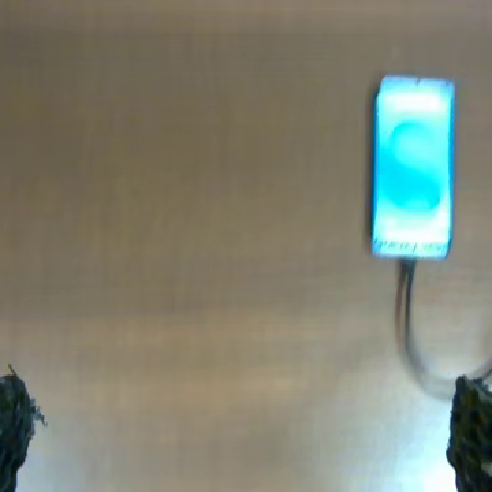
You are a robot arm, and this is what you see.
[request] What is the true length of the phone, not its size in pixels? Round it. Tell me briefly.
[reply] Around 17 cm long.
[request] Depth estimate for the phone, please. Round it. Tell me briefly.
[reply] 42 cm.
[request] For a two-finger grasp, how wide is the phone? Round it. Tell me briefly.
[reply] Something like 8 cm.
